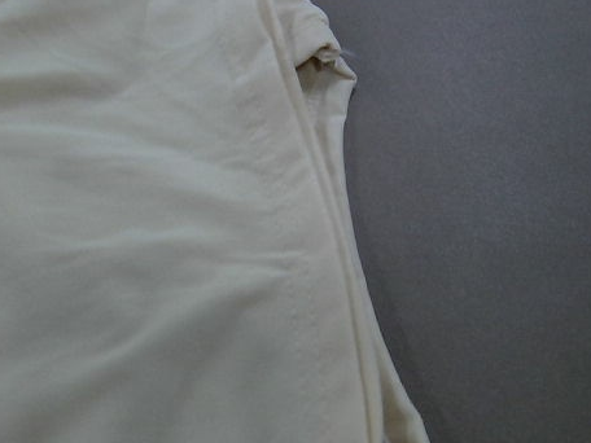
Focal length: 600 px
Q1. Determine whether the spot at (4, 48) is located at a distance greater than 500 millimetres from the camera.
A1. no

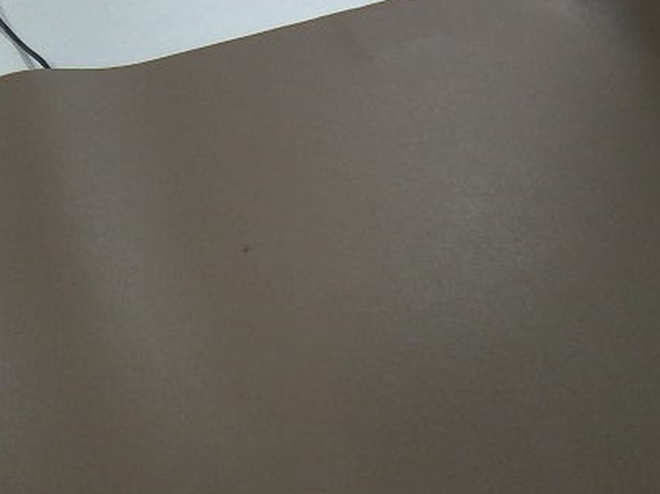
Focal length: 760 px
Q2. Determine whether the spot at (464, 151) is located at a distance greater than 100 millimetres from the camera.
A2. yes

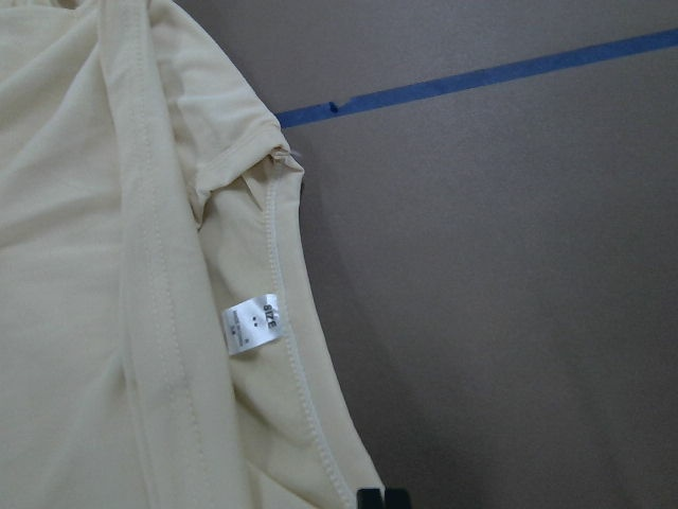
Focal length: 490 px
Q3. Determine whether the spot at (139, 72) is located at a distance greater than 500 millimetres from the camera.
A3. no

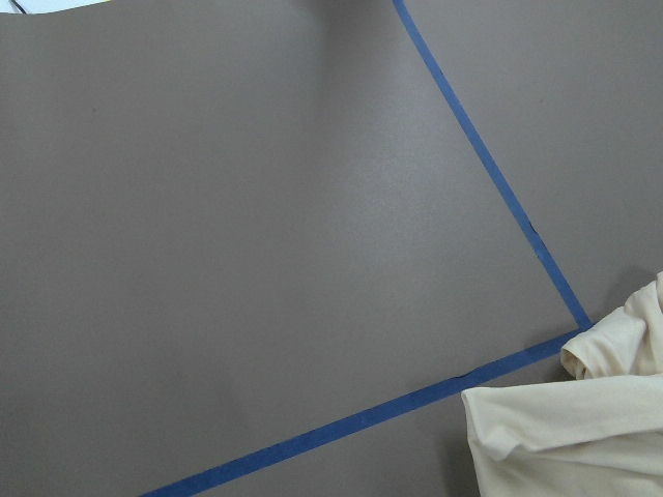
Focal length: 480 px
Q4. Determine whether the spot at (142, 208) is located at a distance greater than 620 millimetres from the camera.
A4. no

